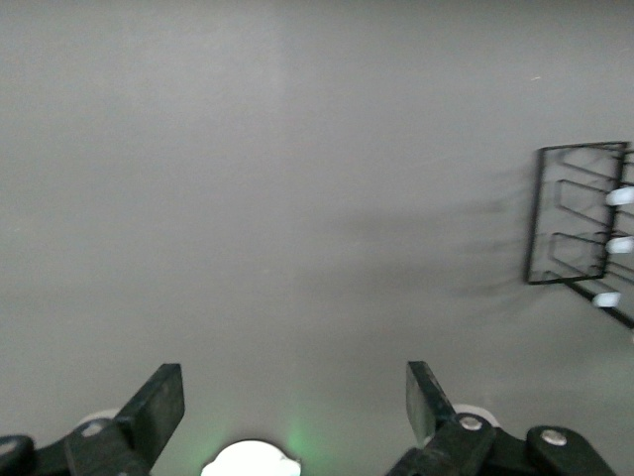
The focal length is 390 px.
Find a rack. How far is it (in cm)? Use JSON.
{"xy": [581, 217], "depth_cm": 62.1}
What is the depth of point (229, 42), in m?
0.527
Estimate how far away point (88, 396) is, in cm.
69.4
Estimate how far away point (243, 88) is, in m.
0.546
